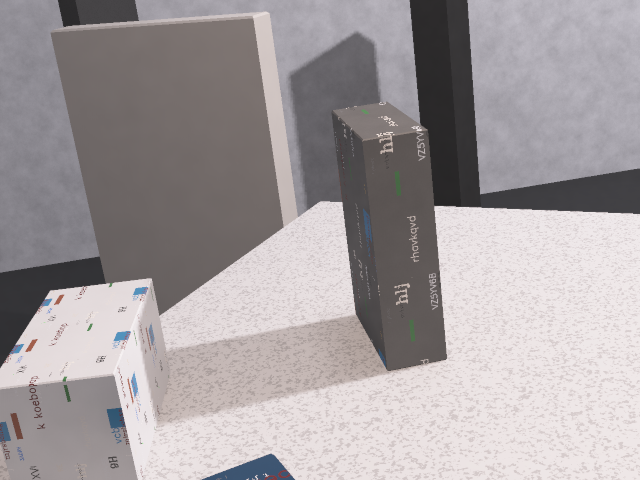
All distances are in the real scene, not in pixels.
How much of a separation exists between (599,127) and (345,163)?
2786 mm

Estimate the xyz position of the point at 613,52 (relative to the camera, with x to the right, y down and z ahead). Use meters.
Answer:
(1.010, -0.645, 3.119)

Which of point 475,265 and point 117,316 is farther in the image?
point 475,265

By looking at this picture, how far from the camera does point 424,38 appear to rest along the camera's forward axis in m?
2.560

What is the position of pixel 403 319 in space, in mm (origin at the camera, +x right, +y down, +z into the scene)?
(54, 51, 586)

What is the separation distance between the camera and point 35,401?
1.591ft

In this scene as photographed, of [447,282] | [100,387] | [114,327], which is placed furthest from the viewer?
[447,282]

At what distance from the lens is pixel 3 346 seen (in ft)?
8.171

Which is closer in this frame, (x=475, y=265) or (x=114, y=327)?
(x=114, y=327)

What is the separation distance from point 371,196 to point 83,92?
1.341 meters

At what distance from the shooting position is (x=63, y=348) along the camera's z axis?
0.519 meters

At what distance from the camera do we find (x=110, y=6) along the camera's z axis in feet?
6.682

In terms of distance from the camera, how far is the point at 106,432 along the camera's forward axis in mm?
493

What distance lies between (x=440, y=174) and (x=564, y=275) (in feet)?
6.572

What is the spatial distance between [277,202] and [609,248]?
3.173ft

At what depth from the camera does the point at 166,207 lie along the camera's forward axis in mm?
1783

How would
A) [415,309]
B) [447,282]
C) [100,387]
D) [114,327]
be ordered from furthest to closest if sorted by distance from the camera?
[447,282] → [415,309] → [114,327] → [100,387]

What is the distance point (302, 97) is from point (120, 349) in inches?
101.03

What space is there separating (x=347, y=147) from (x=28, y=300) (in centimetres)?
239.3

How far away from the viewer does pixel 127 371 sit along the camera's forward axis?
510 millimetres

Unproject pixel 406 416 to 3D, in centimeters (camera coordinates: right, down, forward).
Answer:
(5.2, 10.6, 54.2)

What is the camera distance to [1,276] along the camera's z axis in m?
3.027
